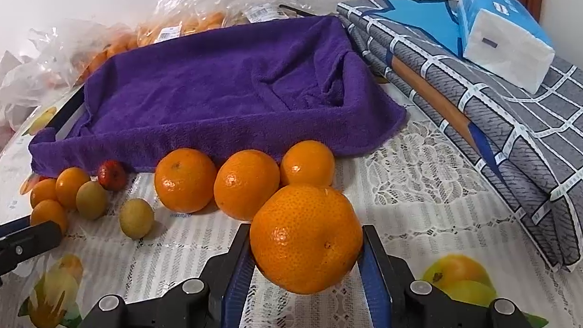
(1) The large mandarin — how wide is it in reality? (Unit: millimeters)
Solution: 41 mm
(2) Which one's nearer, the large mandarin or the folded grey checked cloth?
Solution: the large mandarin
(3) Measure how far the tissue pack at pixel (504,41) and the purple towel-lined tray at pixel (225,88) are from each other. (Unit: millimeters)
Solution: 265 mm
